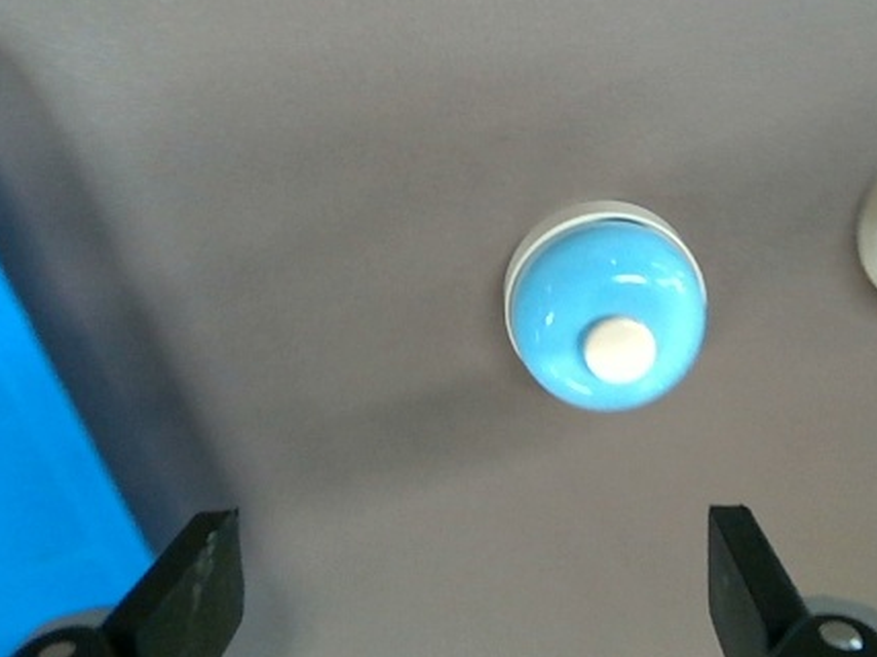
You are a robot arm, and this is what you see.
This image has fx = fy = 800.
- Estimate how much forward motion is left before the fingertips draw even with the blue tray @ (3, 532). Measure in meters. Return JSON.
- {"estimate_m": 0.11}
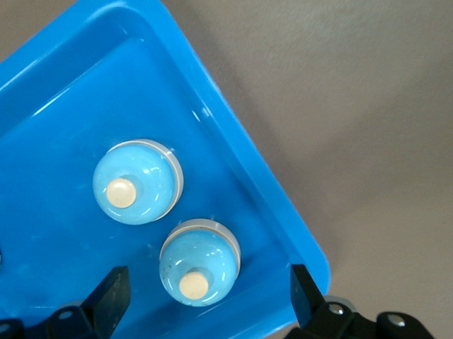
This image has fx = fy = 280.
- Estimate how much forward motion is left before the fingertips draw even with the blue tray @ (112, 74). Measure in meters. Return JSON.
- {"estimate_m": 0.06}
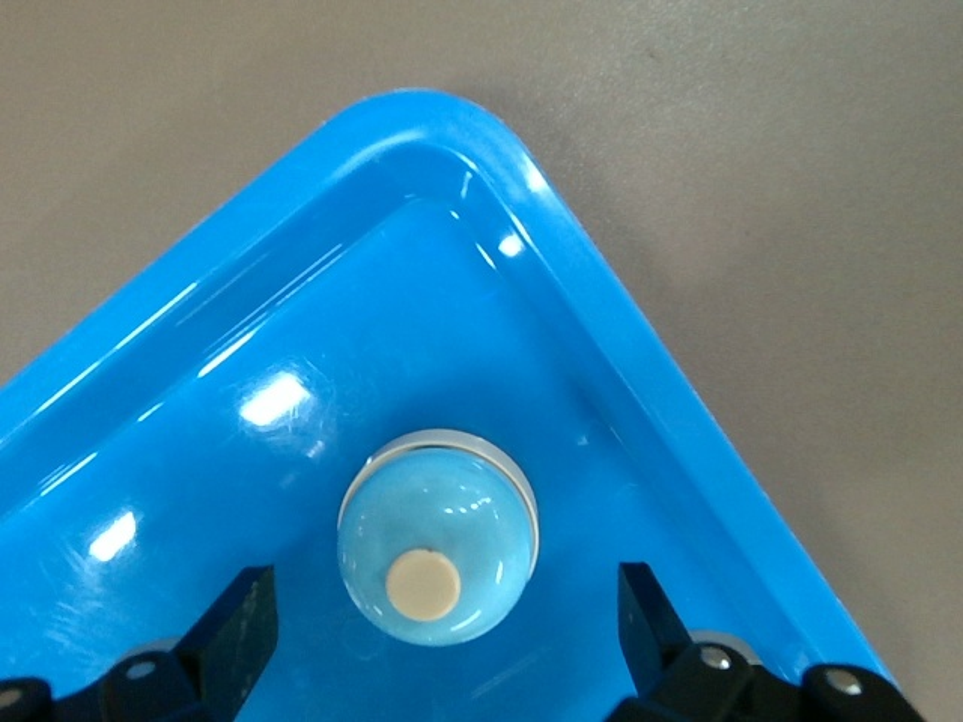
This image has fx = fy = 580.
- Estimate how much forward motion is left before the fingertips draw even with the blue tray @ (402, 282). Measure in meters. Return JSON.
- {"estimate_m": 0.03}
